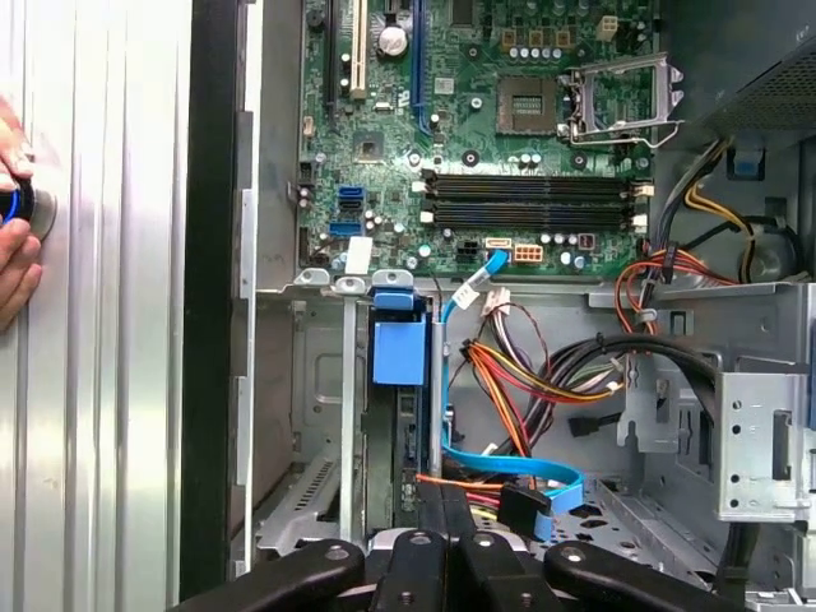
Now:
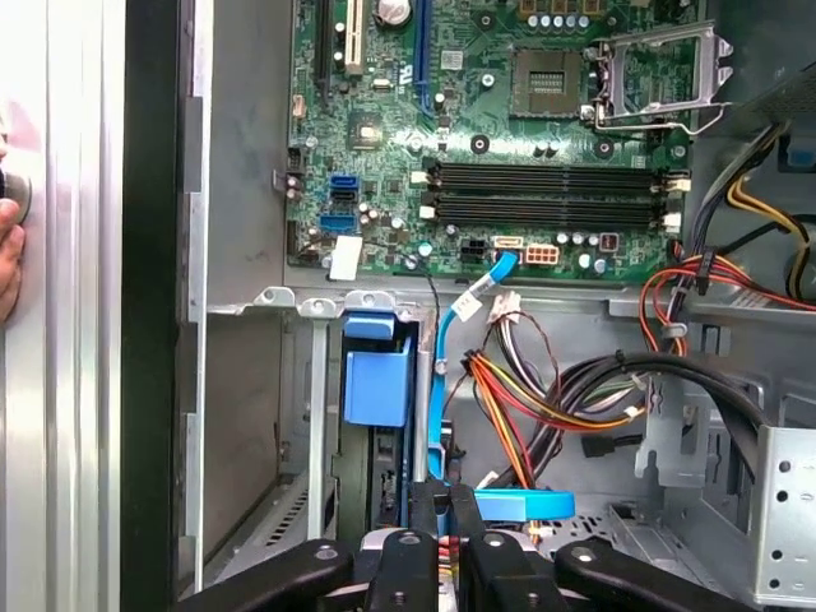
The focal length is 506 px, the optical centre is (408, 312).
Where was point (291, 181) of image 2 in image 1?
[303, 192]
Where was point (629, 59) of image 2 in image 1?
[597, 85]
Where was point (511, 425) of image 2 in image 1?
[509, 400]
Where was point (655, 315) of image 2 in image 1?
[629, 304]
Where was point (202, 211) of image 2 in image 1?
[252, 204]
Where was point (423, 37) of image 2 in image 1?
[419, 66]
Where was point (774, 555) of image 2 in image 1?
[733, 479]
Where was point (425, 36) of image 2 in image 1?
[420, 65]
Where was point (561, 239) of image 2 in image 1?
[544, 239]
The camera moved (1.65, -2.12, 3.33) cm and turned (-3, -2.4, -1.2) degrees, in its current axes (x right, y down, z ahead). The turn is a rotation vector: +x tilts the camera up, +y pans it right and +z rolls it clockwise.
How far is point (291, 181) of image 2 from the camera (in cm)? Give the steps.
Same point in image 1: (303, 192)
Lens distortion: small
Corrected for the turn = (303, 192) rotated by (3, 2.4, 1.2) degrees = (326, 163)
Shift in x = 326 - 291 = 35 px
Pixels from centre = 326 - 408 = -82 px
Depth = (focal length * move right - pixels from centre * move ahead) / shift = (506 * 1.65 - (-82) * 3.33) / 35 = (834.9 - (-273.06)) / 35 = 1107.96 / 35 = 31.7 cm
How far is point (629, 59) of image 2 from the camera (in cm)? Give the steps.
Same point in image 1: (597, 85)
Lens distortion: small
Corrected for the turn = (597, 85) rotated by (3, 2.4, 1.2) degrees = (632, 53)
Shift in y = 53 - 59 = -6 px, too small to triangulate
Depth ≈ 29.8 cm
